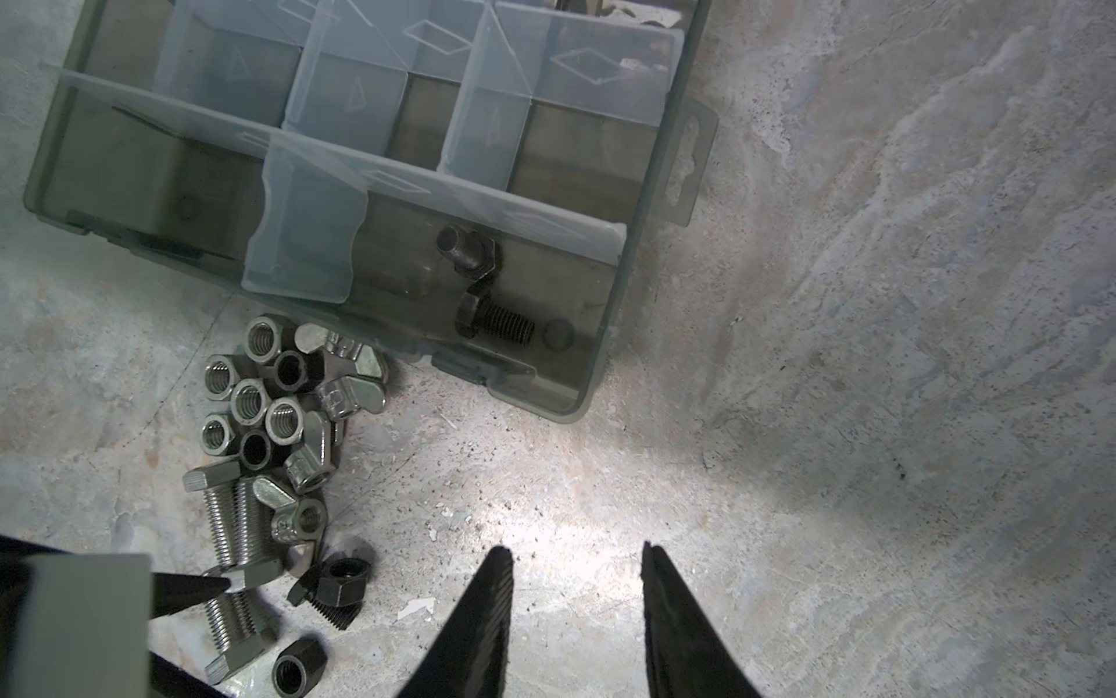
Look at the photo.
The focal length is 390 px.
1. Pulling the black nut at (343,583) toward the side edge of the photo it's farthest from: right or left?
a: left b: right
b
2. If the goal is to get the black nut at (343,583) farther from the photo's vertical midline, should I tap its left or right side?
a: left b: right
b
